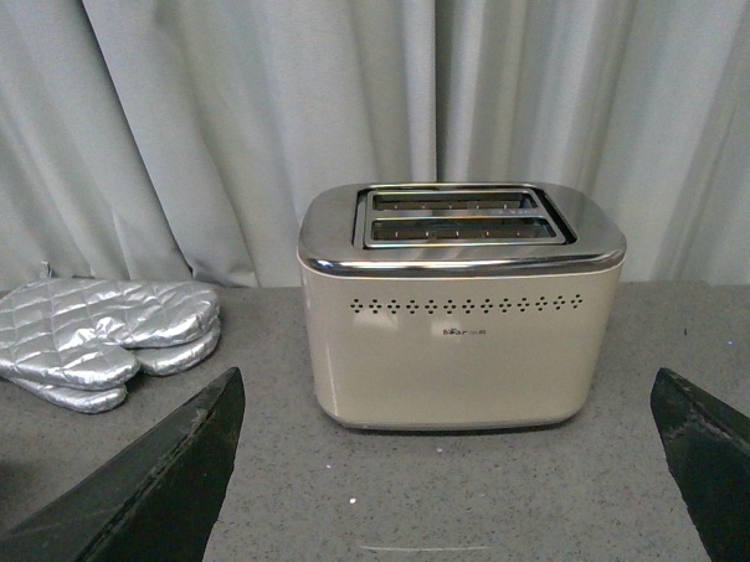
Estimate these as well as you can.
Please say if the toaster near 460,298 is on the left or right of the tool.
right
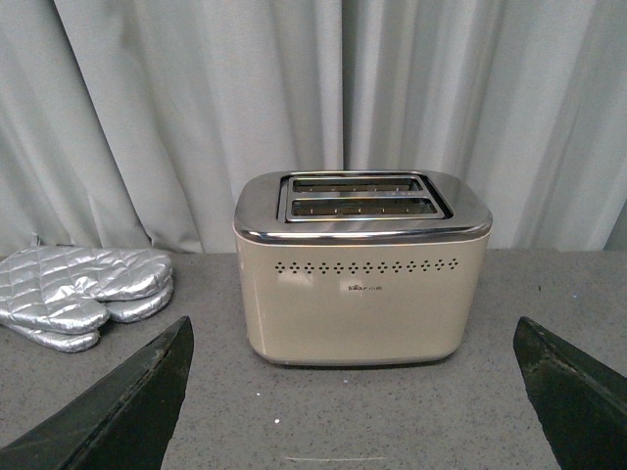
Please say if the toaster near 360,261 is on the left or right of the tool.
right
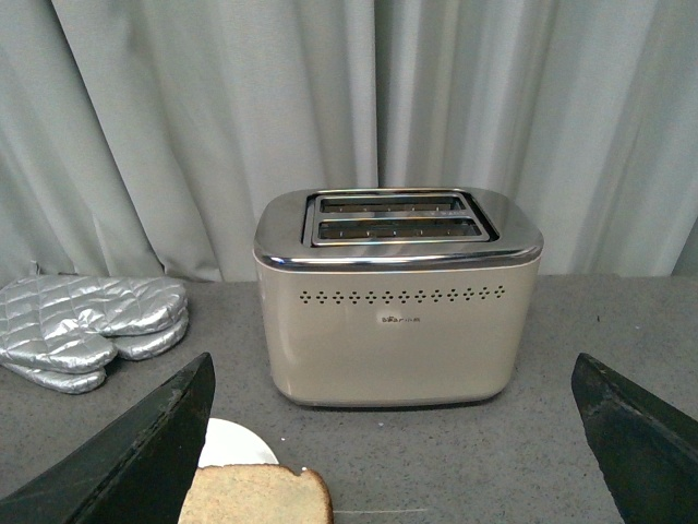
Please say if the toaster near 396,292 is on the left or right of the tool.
right
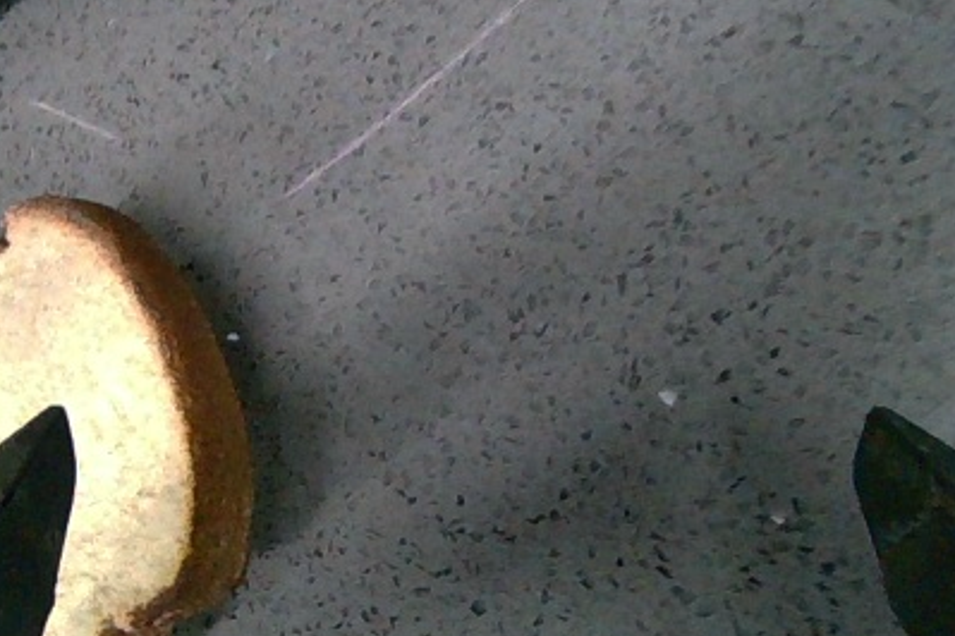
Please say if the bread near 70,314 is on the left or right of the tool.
left
